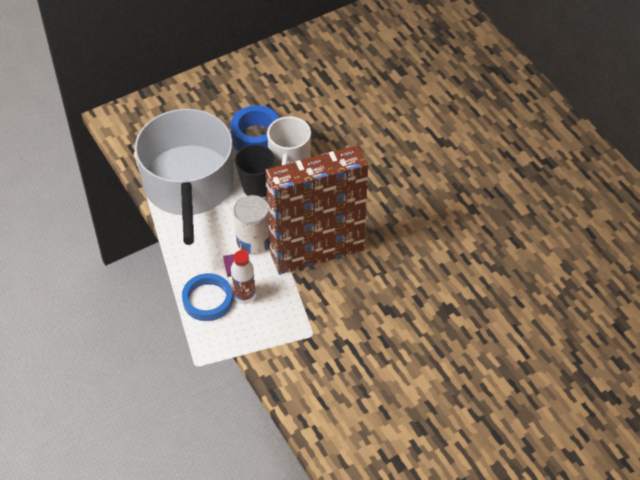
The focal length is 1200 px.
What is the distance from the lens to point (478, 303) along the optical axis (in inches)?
94.09

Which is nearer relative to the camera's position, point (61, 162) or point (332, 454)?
point (332, 454)

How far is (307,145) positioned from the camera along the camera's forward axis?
252.1 cm

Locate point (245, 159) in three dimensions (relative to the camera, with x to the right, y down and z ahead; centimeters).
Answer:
(-15.7, -16.9, 253.0)

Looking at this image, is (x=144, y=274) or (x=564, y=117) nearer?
(x=564, y=117)

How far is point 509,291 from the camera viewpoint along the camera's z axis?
2.41m

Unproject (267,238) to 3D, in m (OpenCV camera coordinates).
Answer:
(-0.106, -0.003, 2.436)

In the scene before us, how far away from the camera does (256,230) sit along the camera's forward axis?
94.16 inches

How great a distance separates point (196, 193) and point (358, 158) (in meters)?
0.39

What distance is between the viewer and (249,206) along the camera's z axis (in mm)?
2396

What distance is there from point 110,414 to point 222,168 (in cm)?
87.1

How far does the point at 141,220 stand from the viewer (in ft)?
10.60

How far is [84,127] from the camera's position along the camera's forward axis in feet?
9.38

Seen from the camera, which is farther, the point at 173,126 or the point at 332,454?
the point at 173,126

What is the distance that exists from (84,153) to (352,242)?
836mm

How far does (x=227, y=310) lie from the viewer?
2.37 m

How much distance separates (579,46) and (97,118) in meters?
1.07
